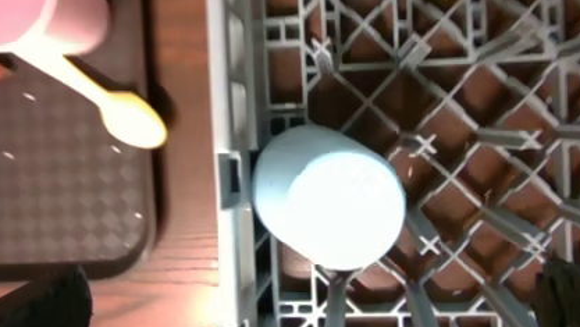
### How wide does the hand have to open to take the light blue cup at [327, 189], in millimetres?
approx. 58 mm

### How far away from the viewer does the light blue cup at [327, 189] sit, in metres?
approx. 0.206 m

